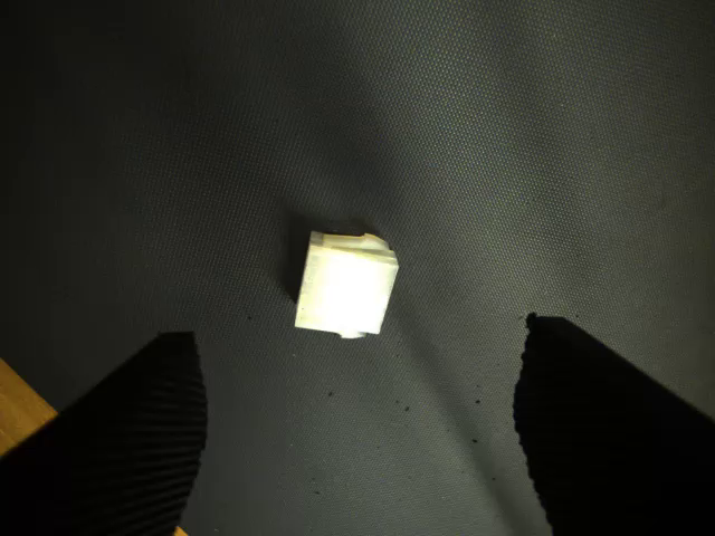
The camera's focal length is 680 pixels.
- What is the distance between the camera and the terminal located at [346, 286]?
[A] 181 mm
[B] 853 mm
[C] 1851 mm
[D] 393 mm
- A
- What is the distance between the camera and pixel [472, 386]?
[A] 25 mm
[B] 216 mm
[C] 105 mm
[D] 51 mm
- B
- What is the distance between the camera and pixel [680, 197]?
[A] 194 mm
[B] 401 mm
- A
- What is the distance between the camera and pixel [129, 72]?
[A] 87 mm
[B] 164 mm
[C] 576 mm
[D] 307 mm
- B
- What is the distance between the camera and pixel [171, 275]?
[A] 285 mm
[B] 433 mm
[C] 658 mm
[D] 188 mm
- D
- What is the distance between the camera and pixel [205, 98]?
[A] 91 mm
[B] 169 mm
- B
